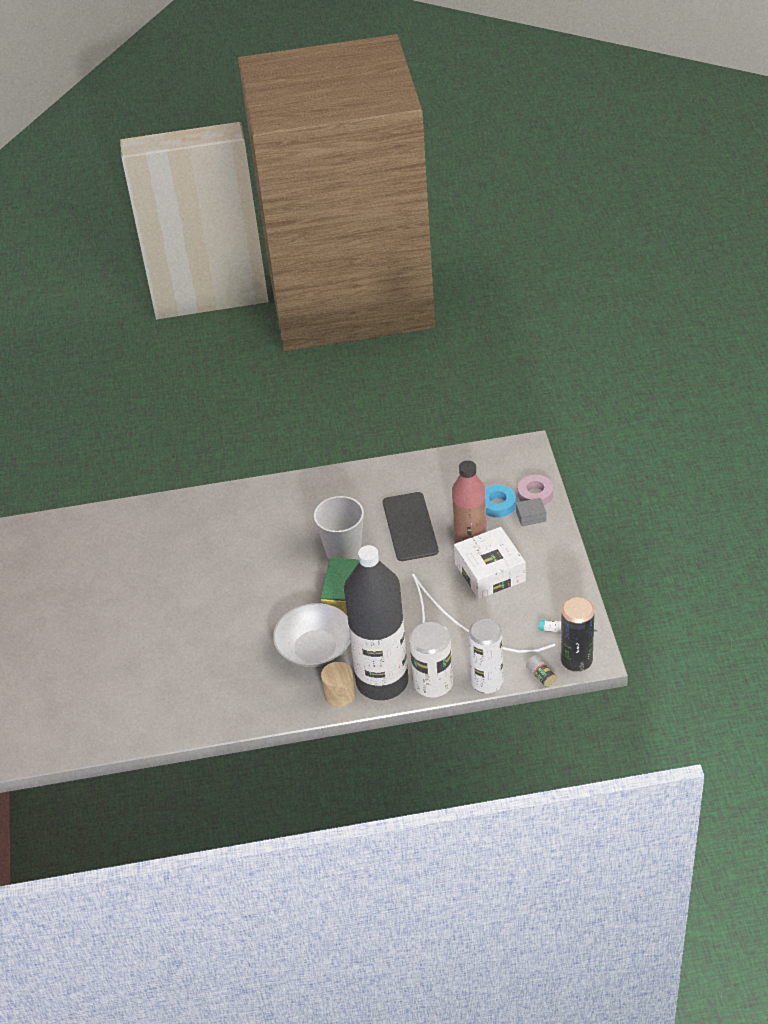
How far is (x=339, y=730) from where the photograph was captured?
8.948 feet

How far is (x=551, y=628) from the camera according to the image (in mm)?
2808

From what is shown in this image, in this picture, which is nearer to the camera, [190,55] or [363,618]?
[363,618]

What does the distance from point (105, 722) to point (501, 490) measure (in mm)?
824

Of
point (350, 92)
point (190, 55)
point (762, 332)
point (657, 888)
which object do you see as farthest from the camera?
point (190, 55)

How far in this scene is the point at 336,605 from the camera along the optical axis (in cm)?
286.4

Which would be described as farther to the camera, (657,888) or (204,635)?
(204,635)

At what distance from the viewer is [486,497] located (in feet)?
9.918

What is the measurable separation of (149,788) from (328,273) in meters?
1.486

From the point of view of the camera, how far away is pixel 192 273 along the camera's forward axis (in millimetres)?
4541

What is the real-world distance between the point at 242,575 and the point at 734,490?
1545 millimetres

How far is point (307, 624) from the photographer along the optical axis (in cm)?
285.3

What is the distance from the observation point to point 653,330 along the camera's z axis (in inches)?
175.72

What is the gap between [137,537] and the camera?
9.971 feet

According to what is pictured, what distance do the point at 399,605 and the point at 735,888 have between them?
1115 mm

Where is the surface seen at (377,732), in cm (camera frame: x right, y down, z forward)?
(-1.4, 47.5, 360.6)

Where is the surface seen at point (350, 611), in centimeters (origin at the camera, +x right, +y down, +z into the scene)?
(-5.2, 15.5, 261.0)
